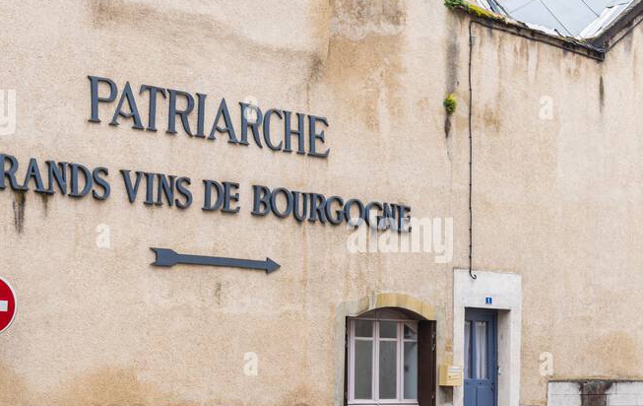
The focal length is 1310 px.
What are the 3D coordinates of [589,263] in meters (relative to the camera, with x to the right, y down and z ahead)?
(4.52, 1.01, 21.87)

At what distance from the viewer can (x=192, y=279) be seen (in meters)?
16.2

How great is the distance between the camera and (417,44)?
19.5 m

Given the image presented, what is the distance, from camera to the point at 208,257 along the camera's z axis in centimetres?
1638

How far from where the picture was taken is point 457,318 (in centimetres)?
1956

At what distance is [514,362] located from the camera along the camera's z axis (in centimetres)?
2030

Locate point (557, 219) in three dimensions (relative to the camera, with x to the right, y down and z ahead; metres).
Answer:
(3.88, 0.26, 21.36)

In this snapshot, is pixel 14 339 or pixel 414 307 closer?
pixel 14 339

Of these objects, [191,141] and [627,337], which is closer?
[191,141]

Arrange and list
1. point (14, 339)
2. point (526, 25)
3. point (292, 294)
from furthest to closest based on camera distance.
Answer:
1. point (526, 25)
2. point (292, 294)
3. point (14, 339)

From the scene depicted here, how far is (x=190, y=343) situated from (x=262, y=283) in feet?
4.59

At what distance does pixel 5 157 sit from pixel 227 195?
10.3 feet

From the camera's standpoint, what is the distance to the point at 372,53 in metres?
18.8

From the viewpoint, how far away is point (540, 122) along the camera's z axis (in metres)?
21.2

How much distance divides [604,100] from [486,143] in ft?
10.6

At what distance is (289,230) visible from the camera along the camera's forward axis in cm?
1740

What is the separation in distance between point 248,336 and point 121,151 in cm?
290

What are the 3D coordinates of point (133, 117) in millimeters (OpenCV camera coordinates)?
(-2232, -1007, 15854)

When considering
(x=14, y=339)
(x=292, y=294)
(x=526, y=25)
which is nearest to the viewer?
(x=14, y=339)

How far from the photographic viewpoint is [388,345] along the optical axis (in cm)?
1901

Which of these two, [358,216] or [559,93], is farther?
[559,93]

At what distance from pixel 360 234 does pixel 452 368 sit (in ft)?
8.47

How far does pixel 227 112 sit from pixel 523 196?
6005 millimetres
